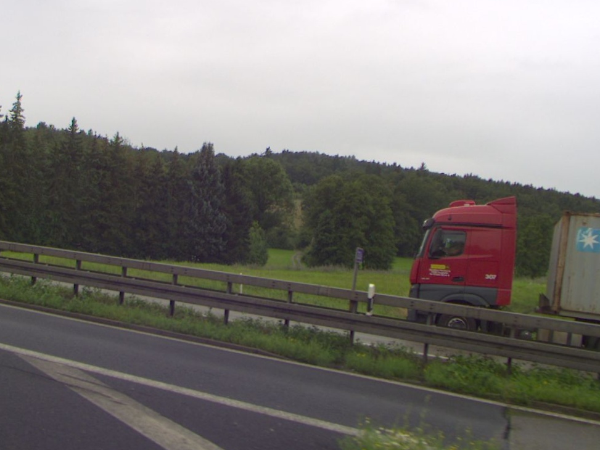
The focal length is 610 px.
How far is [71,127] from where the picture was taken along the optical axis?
73.3 m

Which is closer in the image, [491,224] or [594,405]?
[594,405]

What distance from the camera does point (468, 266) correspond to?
17.4 m

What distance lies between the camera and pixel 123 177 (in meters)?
75.5

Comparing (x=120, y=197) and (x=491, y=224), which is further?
(x=120, y=197)

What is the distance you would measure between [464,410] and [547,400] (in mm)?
2051

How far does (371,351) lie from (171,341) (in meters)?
3.98

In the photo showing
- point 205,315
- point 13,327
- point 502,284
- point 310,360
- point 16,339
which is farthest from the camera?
point 502,284

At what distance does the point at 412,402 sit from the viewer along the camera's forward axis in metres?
8.32

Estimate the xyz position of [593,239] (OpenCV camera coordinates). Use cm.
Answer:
(715, 39, 1667)

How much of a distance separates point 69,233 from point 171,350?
2620 inches

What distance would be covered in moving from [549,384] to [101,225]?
69561mm

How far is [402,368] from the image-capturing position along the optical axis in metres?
10.6

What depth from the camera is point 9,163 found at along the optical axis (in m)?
68.1

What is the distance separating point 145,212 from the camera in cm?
7725

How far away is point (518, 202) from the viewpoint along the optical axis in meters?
17.4

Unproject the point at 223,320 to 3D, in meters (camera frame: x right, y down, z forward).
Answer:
(-1.72, 2.04, 13.39)

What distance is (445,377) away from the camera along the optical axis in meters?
10.2

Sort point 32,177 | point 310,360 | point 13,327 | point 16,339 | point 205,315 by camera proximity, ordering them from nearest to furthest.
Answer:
1. point 16,339
2. point 13,327
3. point 310,360
4. point 205,315
5. point 32,177

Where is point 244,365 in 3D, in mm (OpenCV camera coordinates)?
(-855, 2060, 9137)

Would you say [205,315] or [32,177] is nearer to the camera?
[205,315]

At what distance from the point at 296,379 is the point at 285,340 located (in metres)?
2.47

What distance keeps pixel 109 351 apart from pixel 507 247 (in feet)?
39.0
